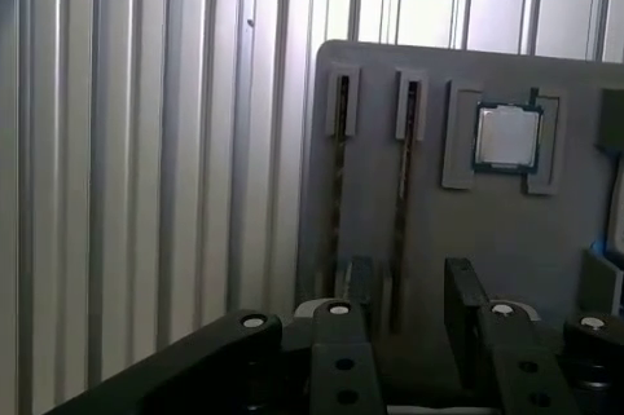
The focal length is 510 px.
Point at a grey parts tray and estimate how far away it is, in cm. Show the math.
Location: (524, 225)
Opposite edges: (304, 203), (604, 229)
Apparent size = sqrt((604 - 304)^2 + (229 - 203)^2) = 301 px
True size ≈ 17.1 cm
Depth = focal length * true size / apparent size = 510 * 17.1 / 301 = 29.0 cm
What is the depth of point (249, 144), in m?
0.289
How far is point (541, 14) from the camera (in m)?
0.286
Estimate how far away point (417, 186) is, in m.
0.285
